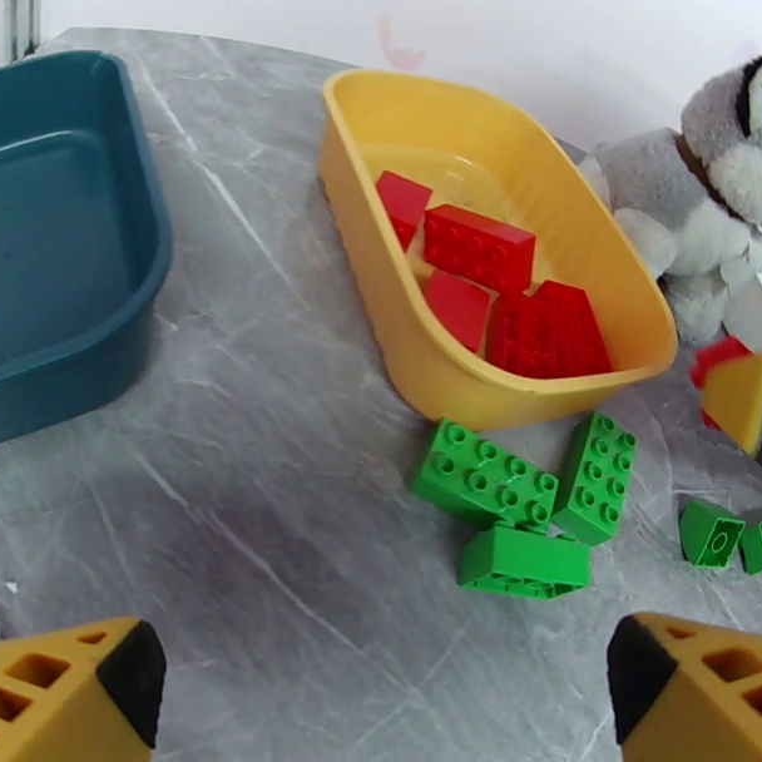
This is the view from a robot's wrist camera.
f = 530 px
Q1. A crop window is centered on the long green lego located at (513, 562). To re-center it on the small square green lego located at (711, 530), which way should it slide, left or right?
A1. right

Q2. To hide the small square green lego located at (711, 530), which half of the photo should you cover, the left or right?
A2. right

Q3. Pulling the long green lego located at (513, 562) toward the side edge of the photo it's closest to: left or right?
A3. right

